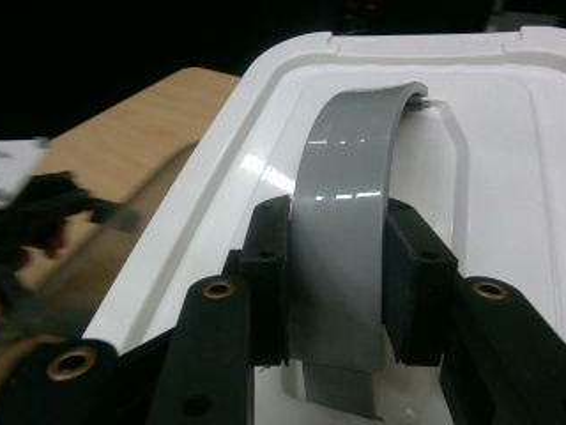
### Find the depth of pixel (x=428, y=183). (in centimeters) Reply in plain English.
16.2 centimeters, roughly.

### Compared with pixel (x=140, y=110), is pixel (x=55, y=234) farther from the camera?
No

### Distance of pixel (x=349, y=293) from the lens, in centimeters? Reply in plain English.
Pixel (x=349, y=293) sits about 9.0 centimeters away.

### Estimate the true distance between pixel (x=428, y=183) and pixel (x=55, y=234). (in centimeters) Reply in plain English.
Just about 27.5 centimeters.

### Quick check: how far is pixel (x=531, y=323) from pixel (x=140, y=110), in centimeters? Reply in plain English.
Straight line: 65.4 centimeters.

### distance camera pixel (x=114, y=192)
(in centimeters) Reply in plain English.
47.6 centimeters, roughly.

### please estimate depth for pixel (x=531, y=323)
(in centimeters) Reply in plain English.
Estimated at 6.1 centimeters.

